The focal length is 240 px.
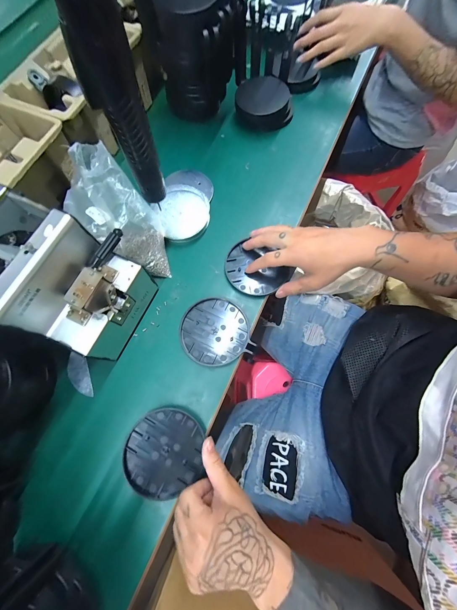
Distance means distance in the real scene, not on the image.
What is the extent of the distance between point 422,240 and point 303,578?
403 millimetres

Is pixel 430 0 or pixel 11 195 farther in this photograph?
pixel 430 0

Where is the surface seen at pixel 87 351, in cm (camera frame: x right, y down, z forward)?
(-16.0, 5.2, 27.0)

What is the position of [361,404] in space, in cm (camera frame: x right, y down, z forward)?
(20.2, 15.1, 36.2)

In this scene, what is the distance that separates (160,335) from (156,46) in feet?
1.482

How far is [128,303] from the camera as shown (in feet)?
1.000

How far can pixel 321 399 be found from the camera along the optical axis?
44.6 cm

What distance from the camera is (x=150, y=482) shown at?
291 millimetres

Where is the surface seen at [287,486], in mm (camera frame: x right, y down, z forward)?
(100, 305, 401)

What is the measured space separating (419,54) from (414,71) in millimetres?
27

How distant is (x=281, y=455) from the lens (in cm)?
42.0

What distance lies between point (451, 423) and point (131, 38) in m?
0.712

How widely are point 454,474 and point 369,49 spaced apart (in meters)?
0.698

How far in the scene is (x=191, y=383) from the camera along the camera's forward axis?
33.5 centimetres

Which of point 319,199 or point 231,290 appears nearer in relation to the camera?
point 231,290

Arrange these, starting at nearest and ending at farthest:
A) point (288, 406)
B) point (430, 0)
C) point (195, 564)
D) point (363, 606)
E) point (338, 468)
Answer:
point (195, 564) < point (363, 606) < point (338, 468) < point (288, 406) < point (430, 0)

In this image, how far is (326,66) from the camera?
1.594 feet

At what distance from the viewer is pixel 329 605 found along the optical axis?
22.9 cm

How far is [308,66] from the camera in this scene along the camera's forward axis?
479 millimetres

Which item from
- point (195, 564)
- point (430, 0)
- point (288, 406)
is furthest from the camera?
point (430, 0)

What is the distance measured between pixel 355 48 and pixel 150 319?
2.119 ft

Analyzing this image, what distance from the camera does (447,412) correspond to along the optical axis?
24.7 cm
